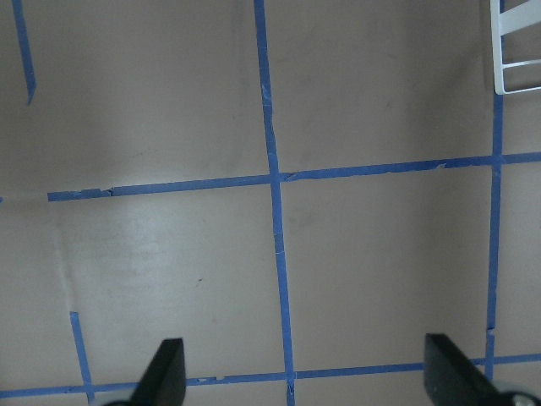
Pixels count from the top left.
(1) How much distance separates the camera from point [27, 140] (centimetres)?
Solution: 42.3 cm
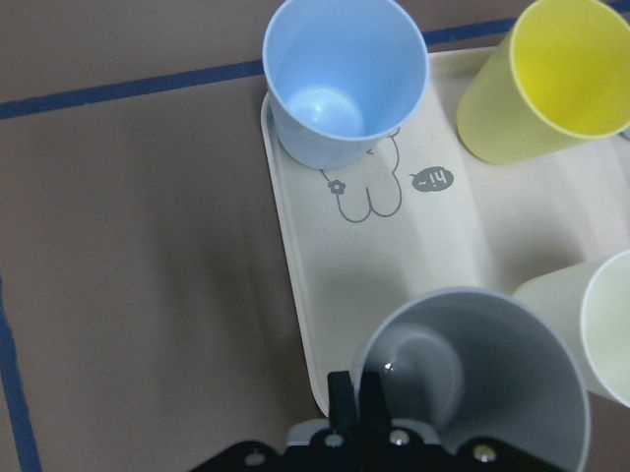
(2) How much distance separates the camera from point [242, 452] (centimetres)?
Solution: 10.5 cm
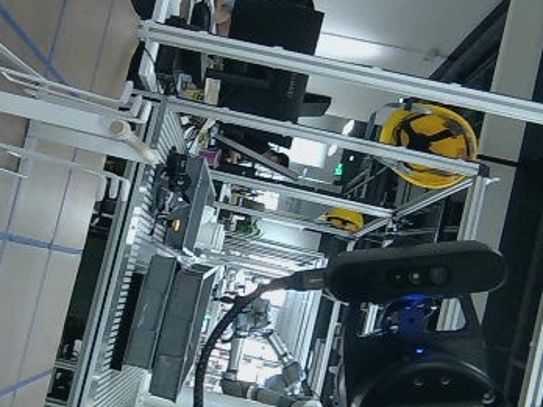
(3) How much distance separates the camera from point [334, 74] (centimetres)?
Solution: 146.6 cm
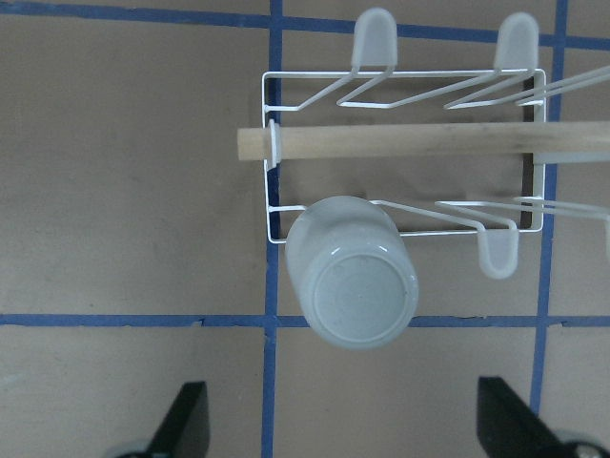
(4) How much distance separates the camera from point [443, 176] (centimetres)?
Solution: 37.0 cm
